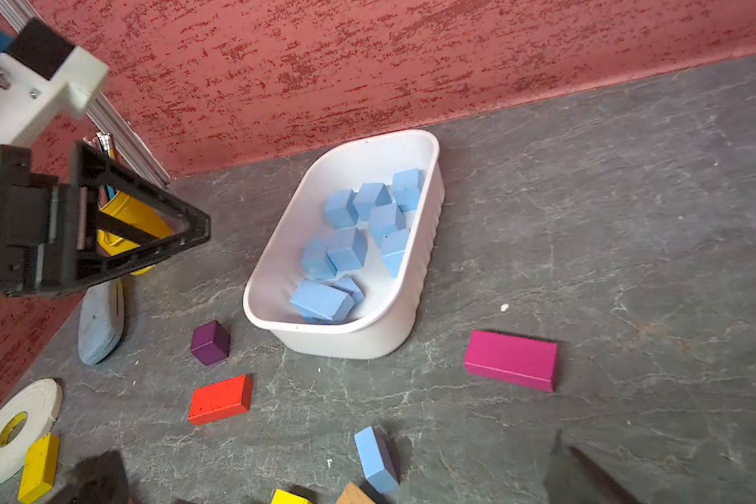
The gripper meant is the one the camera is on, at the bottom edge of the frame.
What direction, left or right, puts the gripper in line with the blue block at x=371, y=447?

Confirmed: right.

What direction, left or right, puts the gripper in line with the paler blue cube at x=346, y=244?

Confirmed: right.

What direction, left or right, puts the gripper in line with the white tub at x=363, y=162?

Confirmed: right.

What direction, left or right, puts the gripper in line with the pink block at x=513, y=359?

Confirmed: right.

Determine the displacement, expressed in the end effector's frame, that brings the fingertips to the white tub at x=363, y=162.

Move the gripper 34mm right, 73mm down and 440mm forward.

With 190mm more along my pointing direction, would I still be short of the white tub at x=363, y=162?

Yes.

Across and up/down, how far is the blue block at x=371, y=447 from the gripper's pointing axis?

Go 26mm right and 170mm down.

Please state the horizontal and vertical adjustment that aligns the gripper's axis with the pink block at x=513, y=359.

You'd move 129mm right and 127mm down.

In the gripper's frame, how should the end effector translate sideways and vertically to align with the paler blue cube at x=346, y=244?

Move 12mm right and 123mm down.

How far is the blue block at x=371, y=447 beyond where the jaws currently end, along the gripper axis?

144mm or so.

